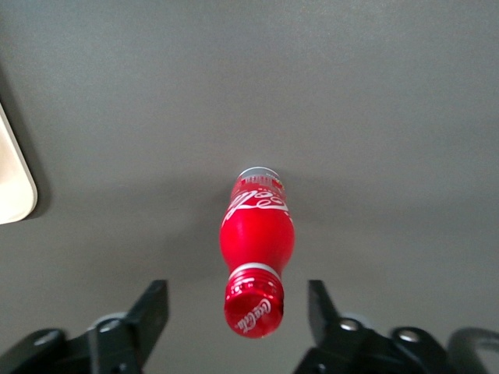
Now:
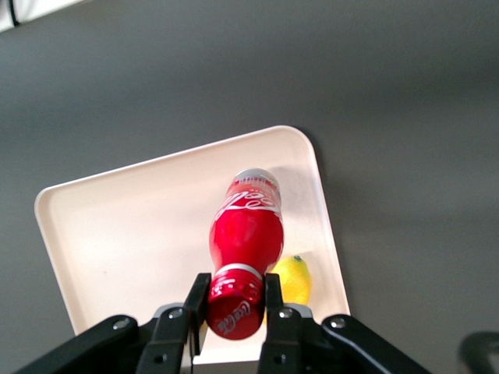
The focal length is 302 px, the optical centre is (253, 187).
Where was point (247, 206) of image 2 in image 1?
moved
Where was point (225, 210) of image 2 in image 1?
moved
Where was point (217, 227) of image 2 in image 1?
moved
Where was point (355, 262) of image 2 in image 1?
[18, 111]
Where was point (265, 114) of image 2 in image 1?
out of view
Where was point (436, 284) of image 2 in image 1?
[105, 134]
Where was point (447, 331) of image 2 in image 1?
[124, 186]
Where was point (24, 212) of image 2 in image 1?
out of view
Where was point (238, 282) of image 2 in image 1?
moved
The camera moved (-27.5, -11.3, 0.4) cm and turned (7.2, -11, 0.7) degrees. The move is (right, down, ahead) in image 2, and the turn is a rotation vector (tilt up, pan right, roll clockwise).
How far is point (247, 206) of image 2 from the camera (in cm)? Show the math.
Match in image 1: it moved, so can't triangulate
Depth ≈ 18.0 cm
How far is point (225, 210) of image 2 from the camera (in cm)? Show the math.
Match in image 1: it moved, so can't triangulate
Depth ≈ 18.3 cm
